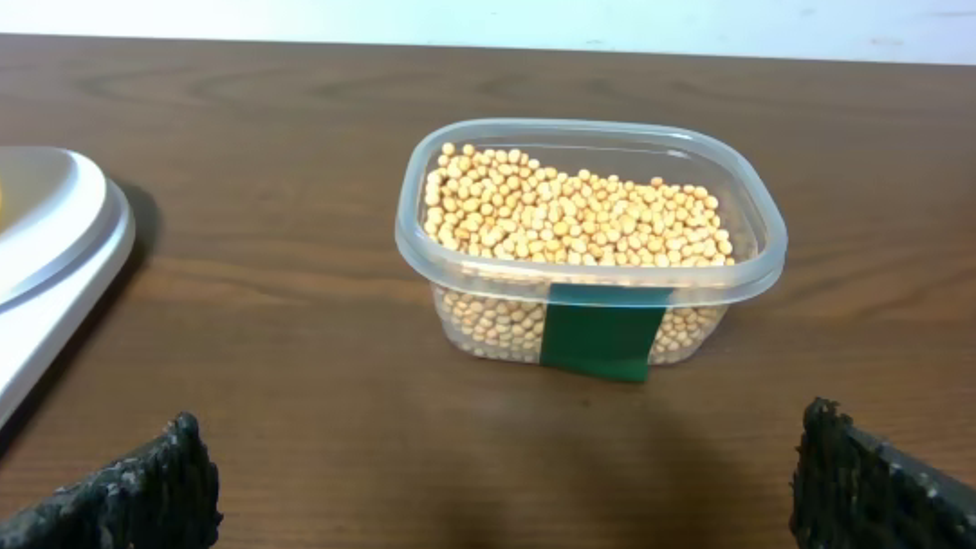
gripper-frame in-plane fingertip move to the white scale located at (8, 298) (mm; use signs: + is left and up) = [211, -44]
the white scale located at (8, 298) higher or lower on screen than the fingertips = higher
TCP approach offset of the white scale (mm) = 149
